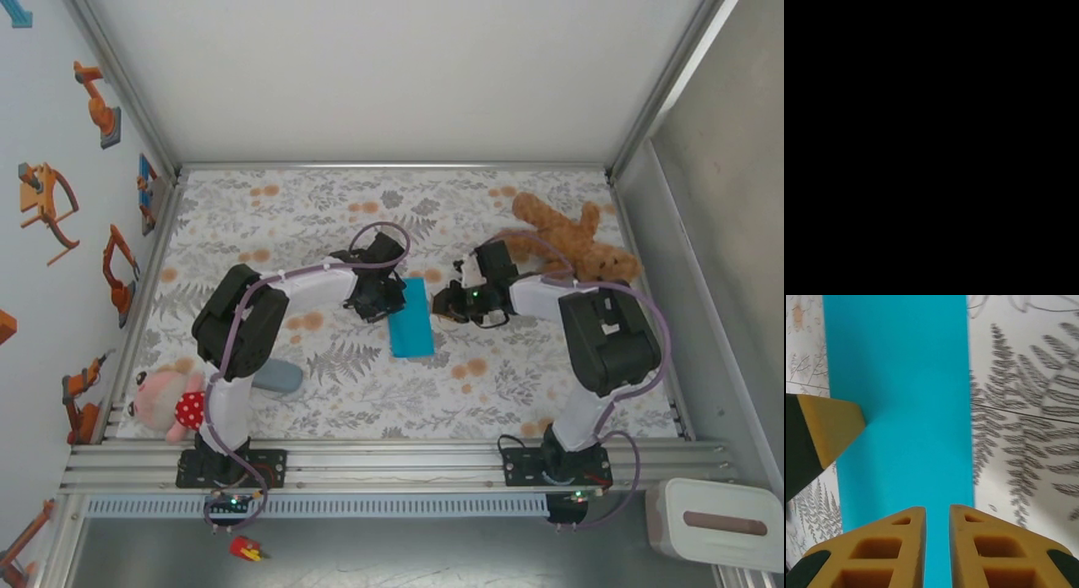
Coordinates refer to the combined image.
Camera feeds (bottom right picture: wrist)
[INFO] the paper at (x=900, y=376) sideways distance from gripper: left by 1.7 cm
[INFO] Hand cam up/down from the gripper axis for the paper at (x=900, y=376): up
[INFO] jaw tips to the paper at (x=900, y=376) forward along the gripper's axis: 6.0 cm
